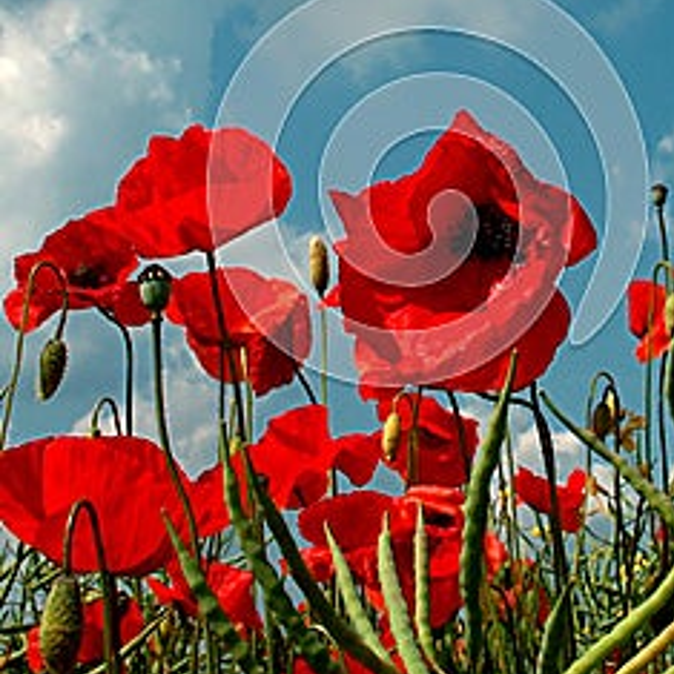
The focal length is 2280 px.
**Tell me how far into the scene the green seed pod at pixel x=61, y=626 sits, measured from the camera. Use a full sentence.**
The distance from the camera to the green seed pod at pixel x=61, y=626 is 20.2 inches.

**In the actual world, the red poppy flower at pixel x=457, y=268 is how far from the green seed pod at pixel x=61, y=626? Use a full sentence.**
The red poppy flower at pixel x=457, y=268 and the green seed pod at pixel x=61, y=626 are 5.0 inches apart.

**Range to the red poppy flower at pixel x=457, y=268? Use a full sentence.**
Measured from the camera, the red poppy flower at pixel x=457, y=268 is 22.0 inches away.

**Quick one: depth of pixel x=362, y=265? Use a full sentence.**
The scene depth at pixel x=362, y=265 is 21.9 inches.

